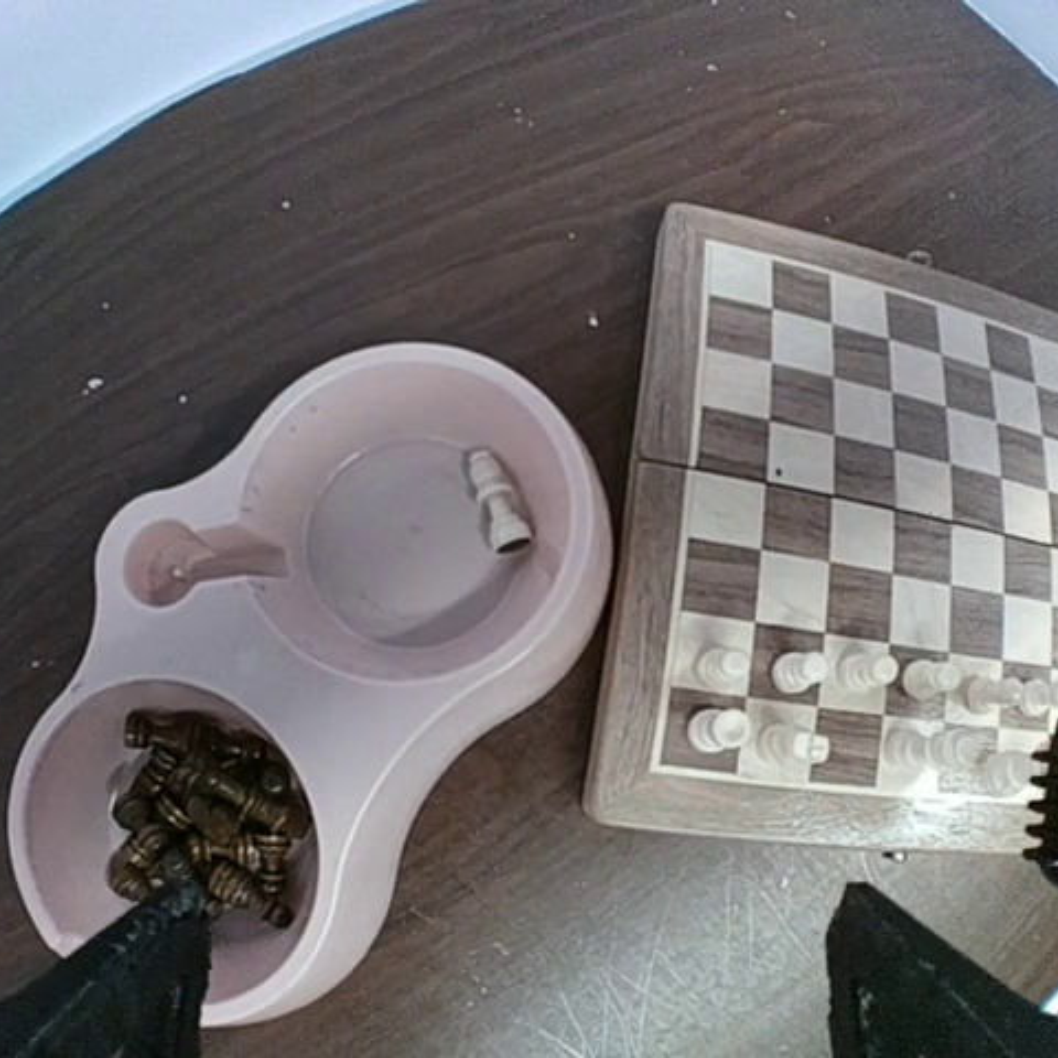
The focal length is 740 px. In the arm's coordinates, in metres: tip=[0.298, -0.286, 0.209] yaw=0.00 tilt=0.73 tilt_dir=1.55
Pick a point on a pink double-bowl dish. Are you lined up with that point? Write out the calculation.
Pink double-bowl dish: pixel (314, 594)
Where the gripper would land if lowered vertically: (510, 832)
Error right in the picture ≈ -0.081 m
Error up in the picture ≈ 0.093 m
Picture right, in the arm's axes = (cos(yaw), sin(yaw)) = (cos(0.00), sin(0.00)) = (1.000, 0.000)
Picture up, in the arm's axes = (-sin(yaw), cos(yaw)) = (0.000, 1.000)
Move = error right · picture right + error up · picture up = -0.081 · (1.000, 0.000) + 0.093 · (0.000, 1.000) = (-0.081, 0.093) m
New position = tip + move = (0.298, -0.286) + (-0.081, 0.093) = (0.217, -0.193) m
Length of the move = √((-0.081)² + 0.093²) = 0.123 m
Lined up (within 0.02 m)? 0.123 ≥ 0.02, so no
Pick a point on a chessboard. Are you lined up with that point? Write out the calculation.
Chessboard: pixel (887, 461)
Where the gripper would land if lowered vertically: (510, 832)
Error right in the picture ≈ 0.164 m
Error up in the picture ≈ 0.151 m
Picture right, in the arm's axes = (cos(yaw), sin(yaw)) = (cos(0.00), sin(0.00)) = (1.000, 0.000)
Picture up, in the arm's axes = (-sin(yaw), cos(yaw)) = (0.000, 1.000)
Move = error right · picture right + error up · picture up = 0.164 · (1.000, 0.000) + 0.151 · (0.000, 1.000) = (0.164, 0.151) m
New position = tip + move = (0.298, -0.286) + (0.164, 0.151) = (0.462, -0.135) m
Length of the move = √(0.164² + 0.151²) = 0.223 m
Lined up (within 0.02 m)? 0.223 ≥ 0.02, so no
